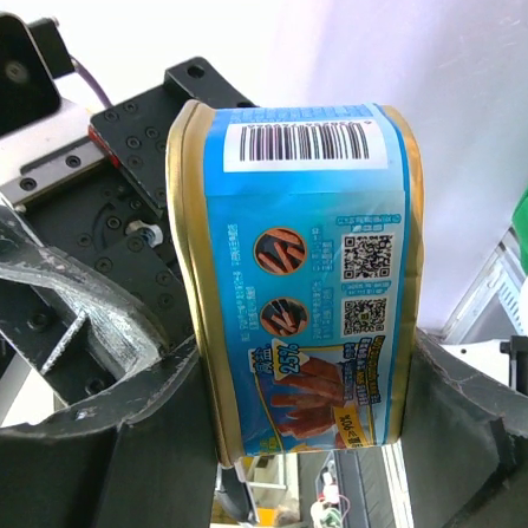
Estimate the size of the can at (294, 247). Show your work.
Physical size ≈ 8.6 cm
Opposite edges: (294, 109), (294, 450)
Size in the image = 450 - 109 = 341 px
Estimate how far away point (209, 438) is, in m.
0.114
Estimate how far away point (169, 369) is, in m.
0.099
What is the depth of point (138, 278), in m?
0.182
